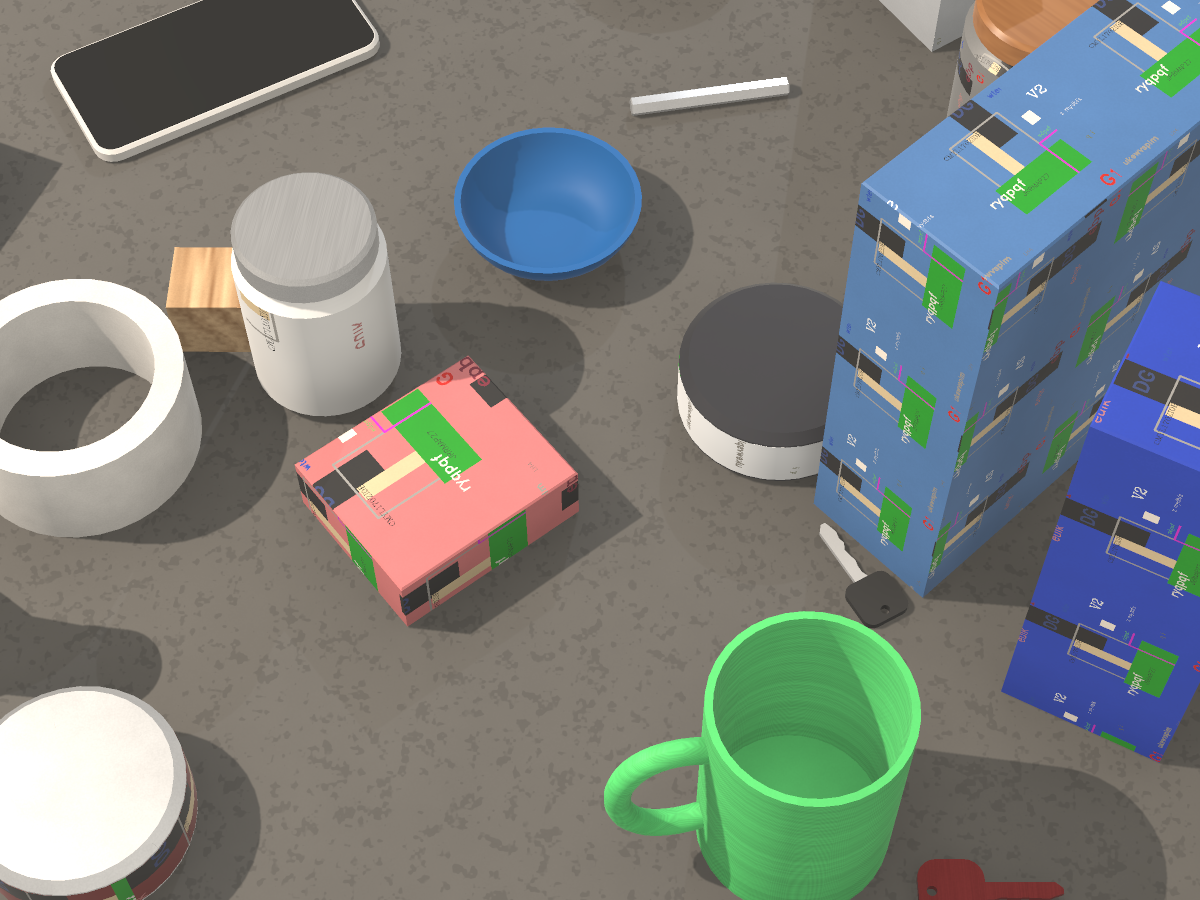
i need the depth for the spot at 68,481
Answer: 87.1 cm
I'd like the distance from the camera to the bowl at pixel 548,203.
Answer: 99.9 cm
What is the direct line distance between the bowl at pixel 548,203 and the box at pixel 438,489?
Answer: 18.0 cm
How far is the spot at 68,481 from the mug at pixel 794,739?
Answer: 30.9 cm
